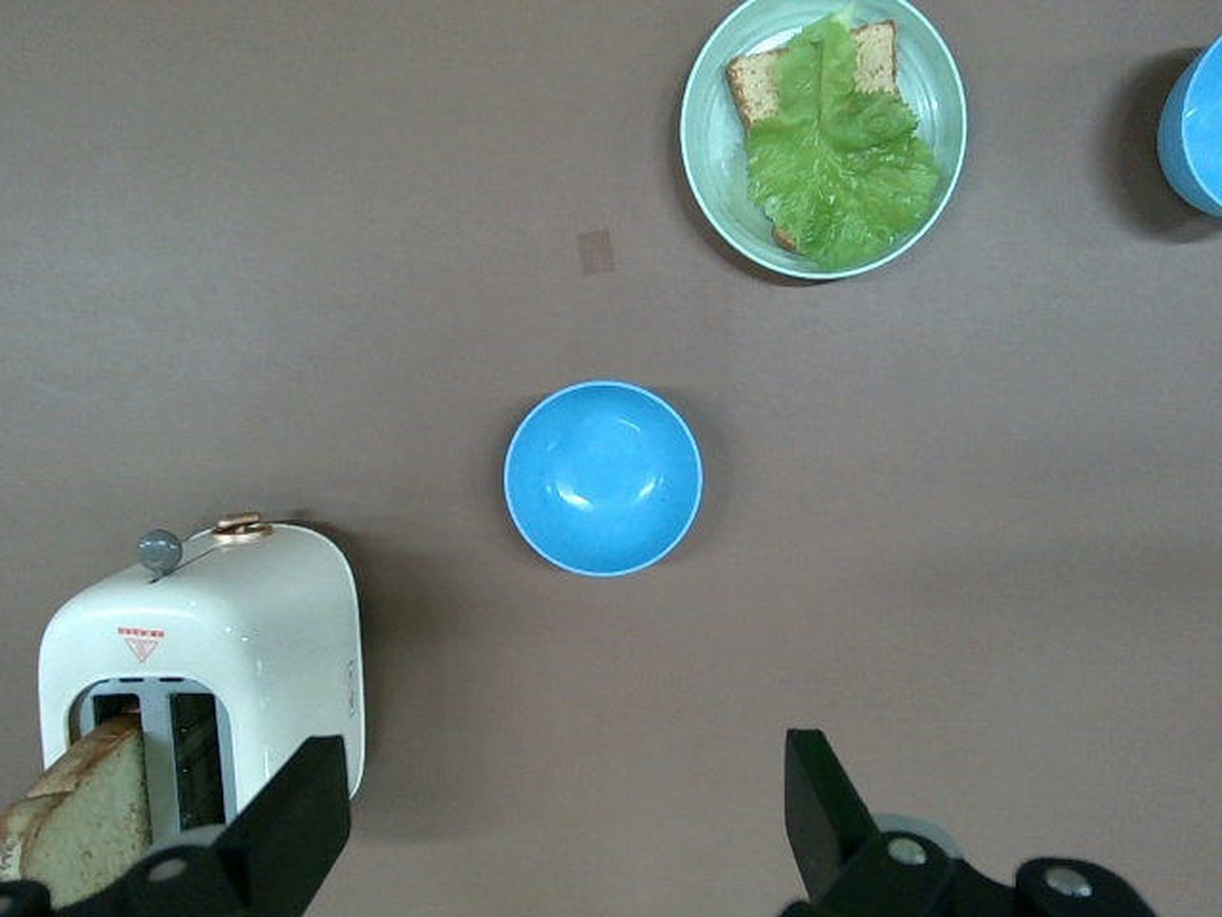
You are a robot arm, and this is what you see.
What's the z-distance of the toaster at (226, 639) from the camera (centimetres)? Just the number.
40.8
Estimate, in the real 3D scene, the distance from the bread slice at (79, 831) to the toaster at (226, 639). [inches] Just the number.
4.4
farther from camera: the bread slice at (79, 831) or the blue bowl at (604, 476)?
blue bowl
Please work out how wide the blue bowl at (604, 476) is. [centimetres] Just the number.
13.6
